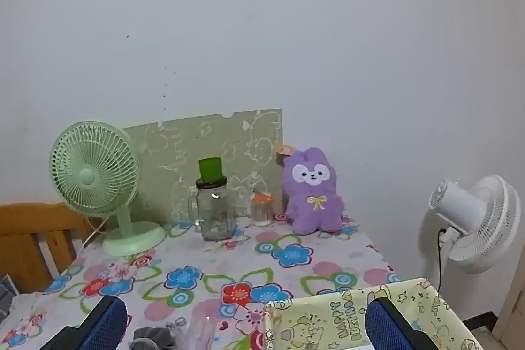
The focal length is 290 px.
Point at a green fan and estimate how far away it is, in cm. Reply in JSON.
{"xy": [95, 171], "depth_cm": 52.1}
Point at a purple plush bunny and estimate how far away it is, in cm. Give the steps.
Location: (308, 178)
Edge pixels: (288, 195), (336, 187)
Apparent span = √((336 - 288)² + (195 - 187)²) = 49 px
True span ≈ 11.7 cm
Depth = focal length × true span / apparent span = 290 × 11.7 / 49 = 69.2 cm
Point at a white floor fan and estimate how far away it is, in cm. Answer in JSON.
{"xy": [483, 216], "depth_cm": 57.3}
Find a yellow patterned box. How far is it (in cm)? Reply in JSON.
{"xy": [322, 324], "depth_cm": 29.7}
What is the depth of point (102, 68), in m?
0.646
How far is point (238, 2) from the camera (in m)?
0.590
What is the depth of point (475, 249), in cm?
56.7
